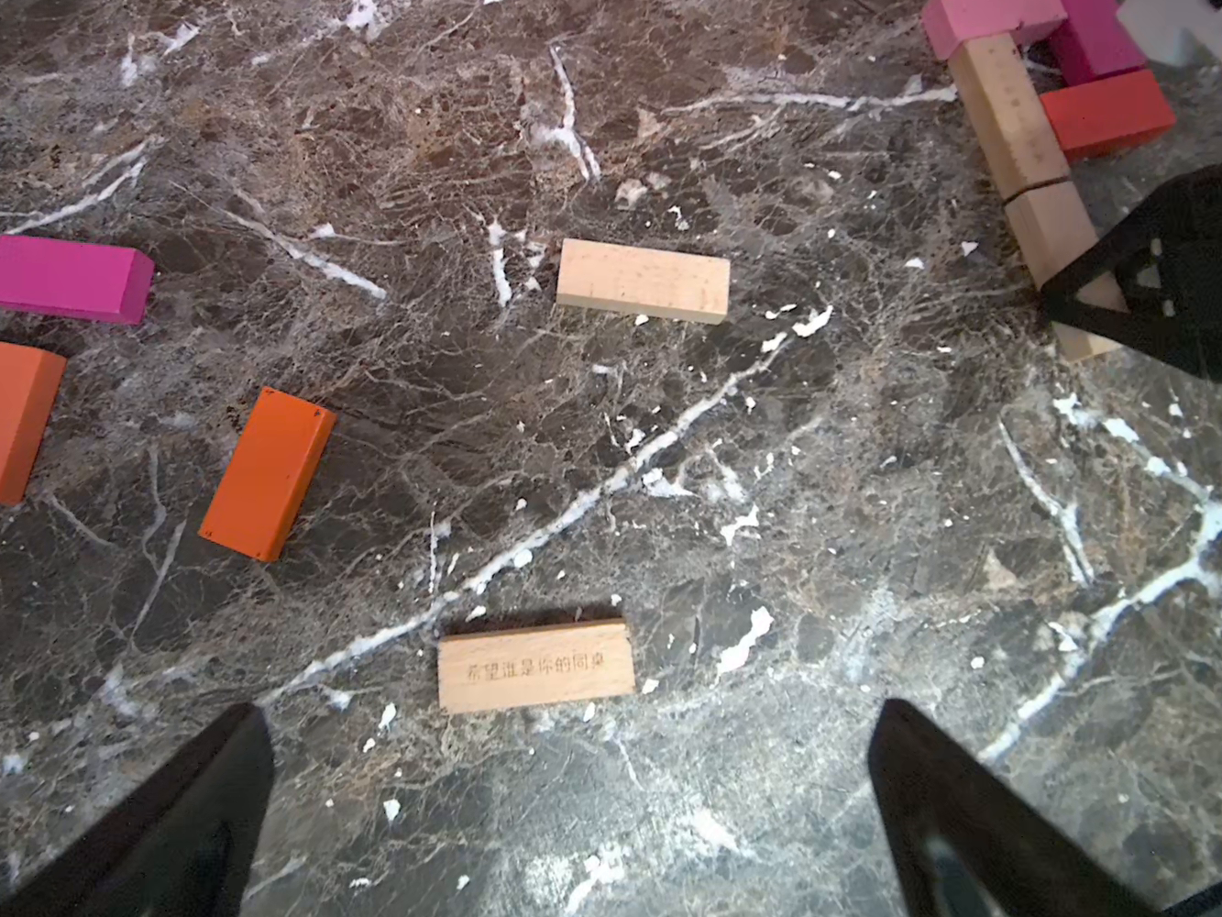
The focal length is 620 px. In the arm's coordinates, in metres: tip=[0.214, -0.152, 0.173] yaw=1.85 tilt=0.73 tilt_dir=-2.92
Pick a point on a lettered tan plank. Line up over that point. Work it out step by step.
Lettered tan plank: pixel (533, 666)
Going straight down, the gripper lands at: (546, 628)
Gap right in the image ≈ -0.005 m
Gap up in the image ≈ -0.012 m
Image right, in the arm's axes = (cos(yaw), sin(yaw)) = (cos(1.85), sin(1.85)) = (-0.276, 0.961)
Image up, in the arm's axes = (-sin(yaw), cos(yaw)) = (-0.961, -0.276)
Move = gap right × image right + gap up × image up = -0.005 × (-0.276, 0.961) + (-0.012) × (-0.961, -0.276) = (0.013, -0.001) m
Target = tip + move = (0.214, -0.152) + (0.013, -0.001) = (0.227, -0.153) m
Distance to move = √(0.013² + (-0.001)²) = 0.013 m
Lined up before moving (within 0.02 m)? 0.013 < 0.02, so yes
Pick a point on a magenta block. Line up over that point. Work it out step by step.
Magenta block: pixel (1095, 50)
Going straight down, the gripper lands at: (546, 628)
Gap right in the image ≈ 0.271 m
Gap up in the image ≈ 0.248 m
Image right, in the arm's axes = (cos(yaw), sin(yaw)) = (cos(1.85), sin(1.85)) = (-0.276, 0.961)
Image up, in the arm's axes = (-sin(yaw), cos(yaw)) = (-0.961, -0.276)
Move = gap right × image right + gap up × image up = 0.271 × (-0.276, 0.961) + 0.248 × (-0.961, -0.276) = (-0.313, 0.192) m
Target = tip + move = (0.214, -0.152) + (-0.313, 0.192) = (-0.099, 0.040) m
Distance to move = √((-0.313)² + 0.192²) = 0.367 m
Lined up before moving (within 0.02 m)? 0.367 ≥ 0.02, so no
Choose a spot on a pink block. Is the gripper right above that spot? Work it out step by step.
Pink block: pixel (44, 276)
Going straight down, the gripper lands at: (546, 628)
Gap right in the image ≈ -0.214 m
Gap up in the image ≈ 0.135 m
Image right, in the arm's axes = (cos(yaw), sin(yaw)) = (cos(1.85), sin(1.85)) = (-0.276, 0.961)
Image up, in the arm's axes = (-sin(yaw), cos(yaw)) = (-0.961, -0.276)
Move = gap right × image right + gap up × image up = -0.214 × (-0.276, 0.961) + 0.135 × (-0.961, -0.276) = (-0.071, -0.243) m
Target = tip + move = (0.214, -0.152) + (-0.071, -0.243) = (0.143, -0.395) m
Distance to move = √((-0.071)² + (-0.243)²) = 0.253 m
Lined up (within 0.02 m)? 0.253 ≥ 0.02, so no
